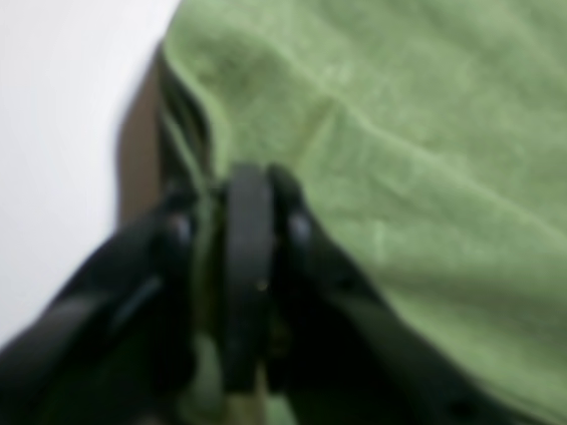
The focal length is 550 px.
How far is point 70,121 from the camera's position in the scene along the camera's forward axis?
0.13 meters

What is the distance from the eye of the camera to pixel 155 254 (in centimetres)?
9.0

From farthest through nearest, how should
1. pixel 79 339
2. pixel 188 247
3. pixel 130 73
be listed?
pixel 130 73 → pixel 188 247 → pixel 79 339

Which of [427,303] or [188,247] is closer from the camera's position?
[188,247]

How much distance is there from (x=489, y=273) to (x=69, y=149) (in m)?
0.12

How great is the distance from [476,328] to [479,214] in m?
0.03

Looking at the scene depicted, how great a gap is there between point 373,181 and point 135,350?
86mm

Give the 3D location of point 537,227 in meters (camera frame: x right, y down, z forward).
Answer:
(0.072, 0.004, 0.165)

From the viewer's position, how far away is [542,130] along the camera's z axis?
0.592 feet

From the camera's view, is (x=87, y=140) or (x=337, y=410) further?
(x=87, y=140)

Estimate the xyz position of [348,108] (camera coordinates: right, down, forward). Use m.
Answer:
(0.017, -0.028, 0.151)

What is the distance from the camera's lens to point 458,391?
0.225ft

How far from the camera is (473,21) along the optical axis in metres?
0.18

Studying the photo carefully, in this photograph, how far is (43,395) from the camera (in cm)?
5.9

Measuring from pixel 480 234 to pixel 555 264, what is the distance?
0.03 m

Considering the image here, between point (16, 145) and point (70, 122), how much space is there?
0.046ft

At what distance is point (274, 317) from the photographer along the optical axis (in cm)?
10.2

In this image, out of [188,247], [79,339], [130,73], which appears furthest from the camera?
[130,73]

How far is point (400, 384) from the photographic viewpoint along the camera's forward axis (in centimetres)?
6.7

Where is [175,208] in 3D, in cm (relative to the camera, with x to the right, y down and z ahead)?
(-2.1, -0.1, 10.2)

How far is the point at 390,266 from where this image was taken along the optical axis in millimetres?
146

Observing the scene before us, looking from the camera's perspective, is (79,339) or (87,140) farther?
(87,140)

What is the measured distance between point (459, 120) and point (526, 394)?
8.0 cm
